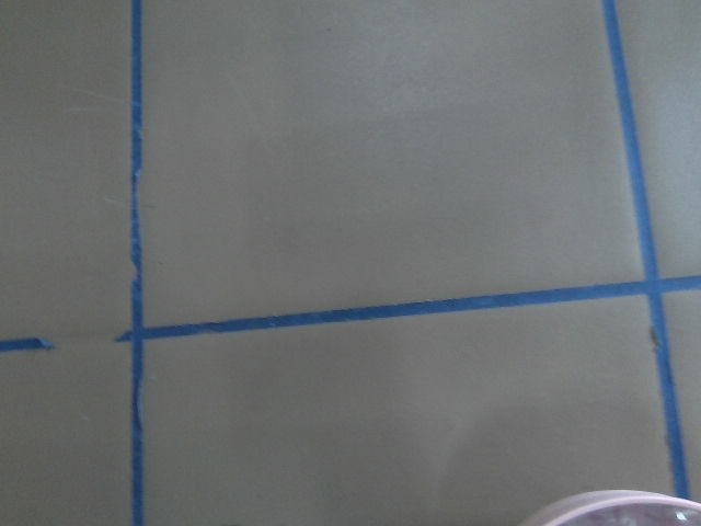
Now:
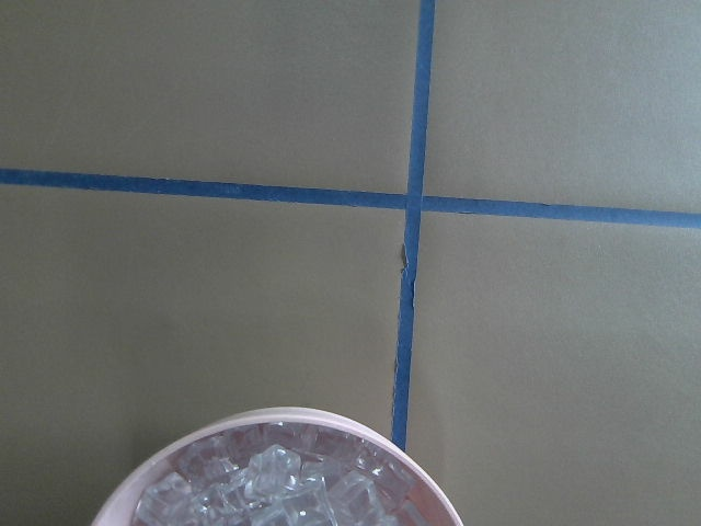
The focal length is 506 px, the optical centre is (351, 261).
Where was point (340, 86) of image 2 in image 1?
[564, 198]
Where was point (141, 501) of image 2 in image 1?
out of view
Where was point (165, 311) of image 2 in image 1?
[446, 414]
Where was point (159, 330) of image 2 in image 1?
[443, 431]
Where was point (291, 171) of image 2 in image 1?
[535, 276]
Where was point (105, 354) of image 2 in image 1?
[401, 458]
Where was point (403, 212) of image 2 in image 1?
[644, 296]
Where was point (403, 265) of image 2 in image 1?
[655, 345]
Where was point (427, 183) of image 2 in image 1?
[662, 267]
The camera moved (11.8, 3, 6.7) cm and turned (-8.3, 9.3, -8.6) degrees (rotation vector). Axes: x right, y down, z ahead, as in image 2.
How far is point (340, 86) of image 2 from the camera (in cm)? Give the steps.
In image 1: (564, 198)
Lens distortion: small
With the camera's turn undone = (564, 198) rotated by (8.3, -9.3, 8.6) degrees = (489, 153)
Parallax in x = 489 - 340 = 149 px
Pixels from centre = 489 - 351 = 138 px
Depth = (focal length * move right - pixels from centre * move ahead) / parallax = (506 * 11.8 - 138 * 6.7) / 149 = (5970.8 - 924.6) / 149 = 5046.2 / 149 = 33.9 cm
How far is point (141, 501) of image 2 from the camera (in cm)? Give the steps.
In image 1: out of view, so can't triangulate
Estimated depth ≈ 28.0 cm
